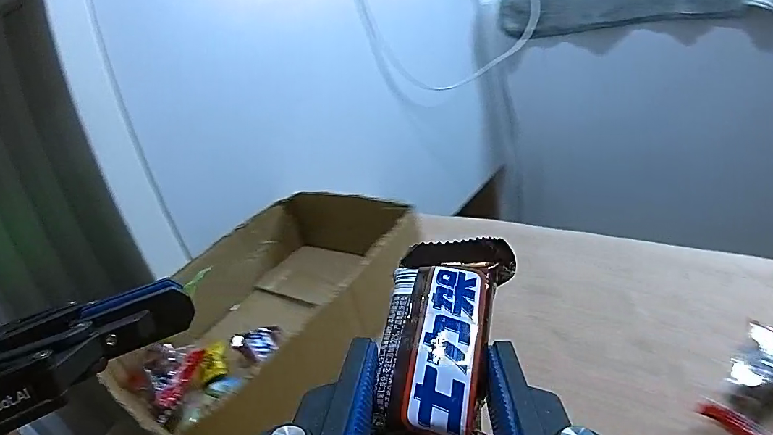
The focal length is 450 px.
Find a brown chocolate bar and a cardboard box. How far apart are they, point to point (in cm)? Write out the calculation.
Brown chocolate bar: at (433, 371), depth ≈ 10.9 cm
Cardboard box: at (308, 267), depth ≈ 42.6 cm
Difference in the image plane ≈ 11.6 cm
Depth difference = 42.6 − 10.9 = 31.7 cm
Total distance = √(difference in the image plane² + depth difference²) = √(11.6² + 31.7²) = 33.8 cm
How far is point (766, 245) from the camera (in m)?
0.625
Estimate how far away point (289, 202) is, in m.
0.443
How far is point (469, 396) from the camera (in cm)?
10.7
